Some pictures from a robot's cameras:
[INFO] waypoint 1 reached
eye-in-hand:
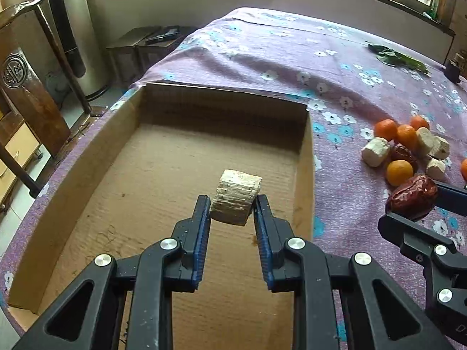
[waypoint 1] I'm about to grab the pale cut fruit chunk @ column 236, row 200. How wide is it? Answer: About 1.9 cm.
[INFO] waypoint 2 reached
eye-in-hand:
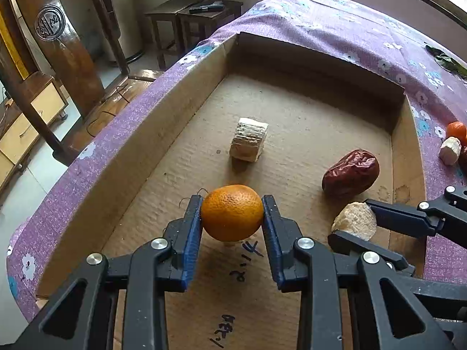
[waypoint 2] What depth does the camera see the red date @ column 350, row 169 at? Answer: About 13.6 cm.
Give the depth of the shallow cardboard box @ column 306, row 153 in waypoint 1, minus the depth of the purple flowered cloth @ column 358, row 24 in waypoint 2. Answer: -17.6 cm.
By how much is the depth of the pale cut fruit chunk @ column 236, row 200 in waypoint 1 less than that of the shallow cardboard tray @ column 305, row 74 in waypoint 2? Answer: 12.7 cm.
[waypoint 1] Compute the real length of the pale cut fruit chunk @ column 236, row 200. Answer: About 2.8 cm.
